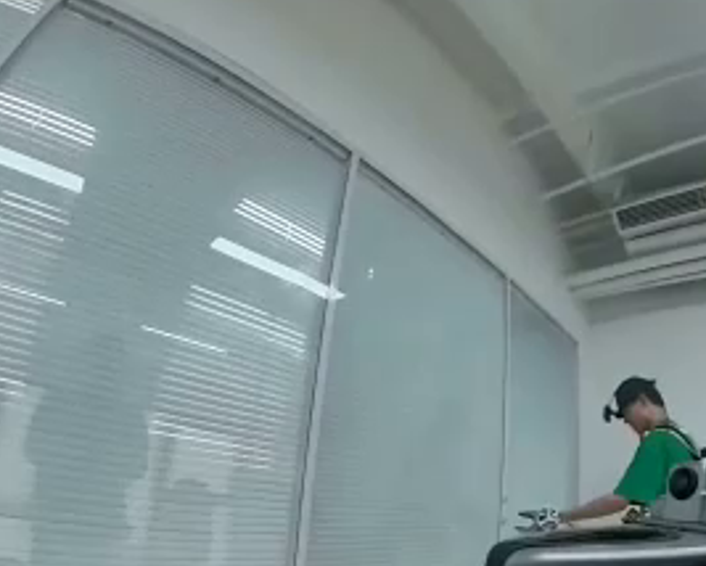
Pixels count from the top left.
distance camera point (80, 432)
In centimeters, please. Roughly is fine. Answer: ~76 cm.
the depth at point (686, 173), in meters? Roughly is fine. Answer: ~2.58 m.
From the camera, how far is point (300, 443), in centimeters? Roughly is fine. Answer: ~109 cm.
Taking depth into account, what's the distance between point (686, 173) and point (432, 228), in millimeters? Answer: ~2387 mm.
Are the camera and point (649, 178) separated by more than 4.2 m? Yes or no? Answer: No.
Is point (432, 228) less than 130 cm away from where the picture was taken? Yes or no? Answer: No.
